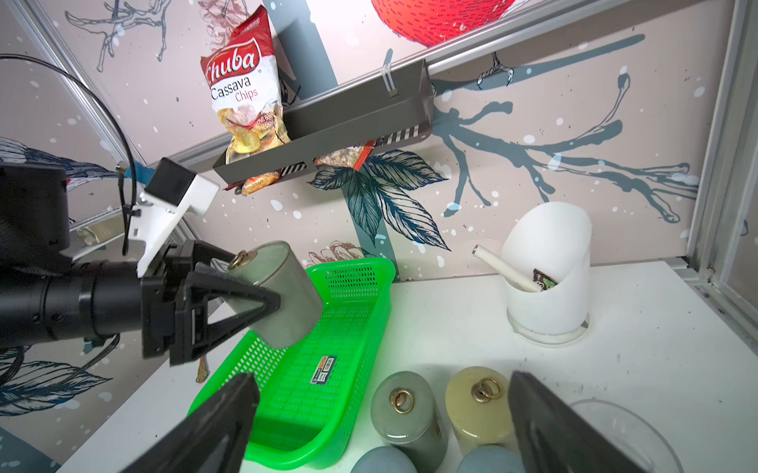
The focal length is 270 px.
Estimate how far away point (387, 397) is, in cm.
32.3
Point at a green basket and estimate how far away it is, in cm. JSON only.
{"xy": [306, 414], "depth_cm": 43.8}
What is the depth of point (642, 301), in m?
0.425
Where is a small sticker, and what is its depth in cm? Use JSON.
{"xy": [322, 373], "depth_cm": 49.7}
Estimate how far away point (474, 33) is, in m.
0.393
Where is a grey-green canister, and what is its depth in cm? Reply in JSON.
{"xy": [409, 427], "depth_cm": 29.3}
